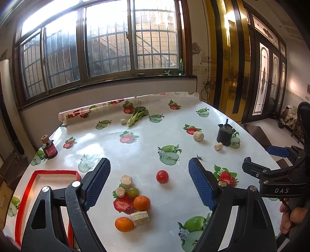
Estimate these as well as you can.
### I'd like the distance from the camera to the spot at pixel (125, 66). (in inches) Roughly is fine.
It's 54 inches away.

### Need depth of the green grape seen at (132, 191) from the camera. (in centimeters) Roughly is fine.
Close to 24 centimeters.

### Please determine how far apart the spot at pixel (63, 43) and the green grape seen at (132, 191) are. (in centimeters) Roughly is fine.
Roughly 188 centimeters.

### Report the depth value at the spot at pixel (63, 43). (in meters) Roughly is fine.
About 1.00 meters.

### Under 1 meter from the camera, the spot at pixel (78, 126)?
yep

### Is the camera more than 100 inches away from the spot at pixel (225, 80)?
nope

